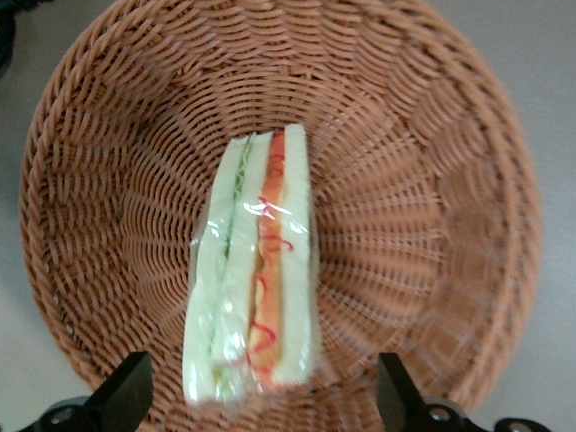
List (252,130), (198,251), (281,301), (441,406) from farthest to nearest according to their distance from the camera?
(252,130), (198,251), (281,301), (441,406)

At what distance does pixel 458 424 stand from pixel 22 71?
1.174 feet

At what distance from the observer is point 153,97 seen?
0.251 meters

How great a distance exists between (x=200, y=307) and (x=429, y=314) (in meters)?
0.141

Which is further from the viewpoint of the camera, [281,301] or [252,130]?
[252,130]

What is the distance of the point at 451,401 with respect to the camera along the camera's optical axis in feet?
0.628

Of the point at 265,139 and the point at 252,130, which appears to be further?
the point at 252,130

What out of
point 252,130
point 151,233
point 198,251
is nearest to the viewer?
point 198,251

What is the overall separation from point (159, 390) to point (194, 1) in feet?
0.780

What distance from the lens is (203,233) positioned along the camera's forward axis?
0.187 metres

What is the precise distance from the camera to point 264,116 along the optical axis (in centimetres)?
24.2

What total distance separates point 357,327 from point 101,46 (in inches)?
8.68

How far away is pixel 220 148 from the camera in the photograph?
250 millimetres

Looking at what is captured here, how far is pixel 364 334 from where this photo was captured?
24.5 cm

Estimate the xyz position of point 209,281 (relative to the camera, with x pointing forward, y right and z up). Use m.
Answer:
(0.166, -0.033, -0.028)

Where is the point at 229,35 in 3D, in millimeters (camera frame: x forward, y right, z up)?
(226, -33, 103)

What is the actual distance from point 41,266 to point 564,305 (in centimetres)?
32.0

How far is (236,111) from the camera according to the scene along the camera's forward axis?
0.246 m

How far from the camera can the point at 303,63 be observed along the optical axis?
23.2 centimetres

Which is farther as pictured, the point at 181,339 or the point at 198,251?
the point at 181,339

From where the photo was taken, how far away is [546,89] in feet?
0.701

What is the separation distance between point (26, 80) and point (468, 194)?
1.058ft

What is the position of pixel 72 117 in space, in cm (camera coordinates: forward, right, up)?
(23.5, -12.8, 5.8)
